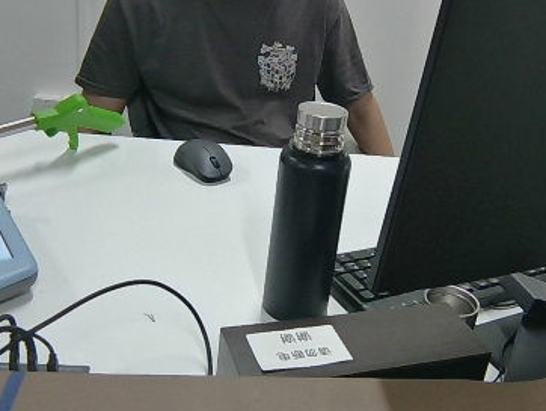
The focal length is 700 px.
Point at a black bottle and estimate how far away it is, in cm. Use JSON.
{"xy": [314, 160], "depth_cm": 65.7}
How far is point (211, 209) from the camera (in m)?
0.930
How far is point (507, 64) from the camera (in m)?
0.484
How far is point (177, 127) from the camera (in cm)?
138.2
